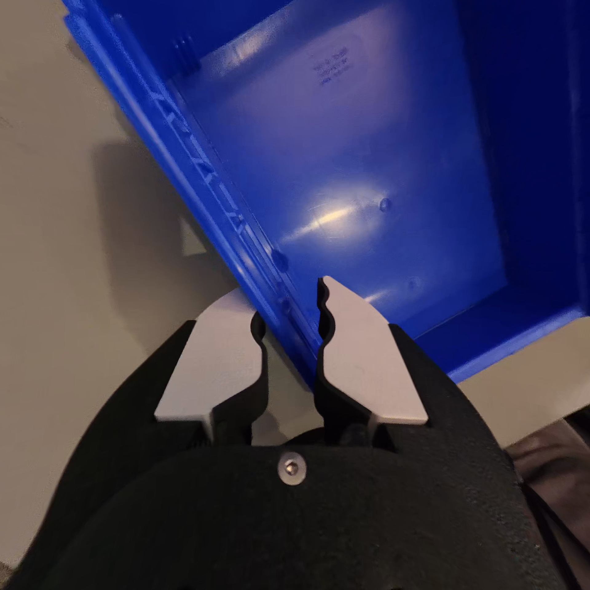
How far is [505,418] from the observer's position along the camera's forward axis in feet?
1.006

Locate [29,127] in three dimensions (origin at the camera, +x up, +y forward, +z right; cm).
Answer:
(9.8, 14.4, -15.5)

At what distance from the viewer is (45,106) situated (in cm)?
14.3

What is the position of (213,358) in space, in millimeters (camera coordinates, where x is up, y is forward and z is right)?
(-20, 78, -26)

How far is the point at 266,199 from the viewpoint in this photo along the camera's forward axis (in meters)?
0.178

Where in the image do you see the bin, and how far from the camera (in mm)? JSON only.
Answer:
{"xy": [492, 332], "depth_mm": 210}

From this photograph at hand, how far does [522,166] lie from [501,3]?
0.097 m

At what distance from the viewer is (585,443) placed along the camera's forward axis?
39.5 cm

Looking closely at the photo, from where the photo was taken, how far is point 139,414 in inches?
2.44

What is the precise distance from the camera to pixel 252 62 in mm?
151

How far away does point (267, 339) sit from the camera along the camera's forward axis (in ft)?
0.709

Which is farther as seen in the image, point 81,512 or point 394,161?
point 394,161

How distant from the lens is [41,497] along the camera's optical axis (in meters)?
0.233

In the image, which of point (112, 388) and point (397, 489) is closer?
point (397, 489)

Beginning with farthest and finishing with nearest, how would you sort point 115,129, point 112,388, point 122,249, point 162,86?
point 112,388 > point 122,249 > point 115,129 > point 162,86

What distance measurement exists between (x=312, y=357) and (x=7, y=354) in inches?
9.08

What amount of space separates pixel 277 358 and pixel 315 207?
0.132 meters

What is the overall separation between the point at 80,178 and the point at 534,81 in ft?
0.945
